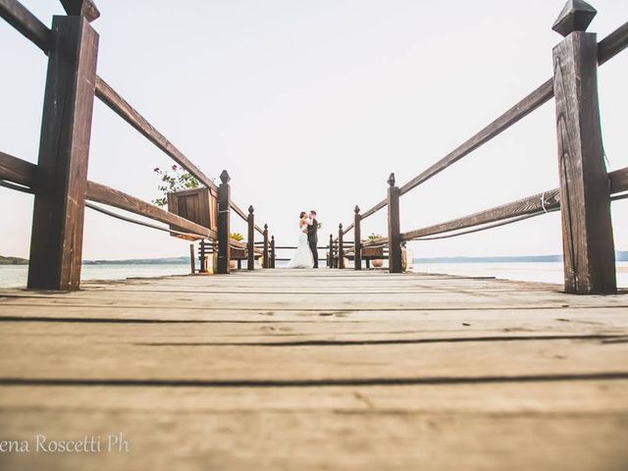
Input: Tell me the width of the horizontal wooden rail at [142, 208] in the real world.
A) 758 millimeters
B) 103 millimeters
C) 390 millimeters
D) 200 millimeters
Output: B
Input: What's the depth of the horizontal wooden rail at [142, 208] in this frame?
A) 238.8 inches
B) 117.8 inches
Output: B
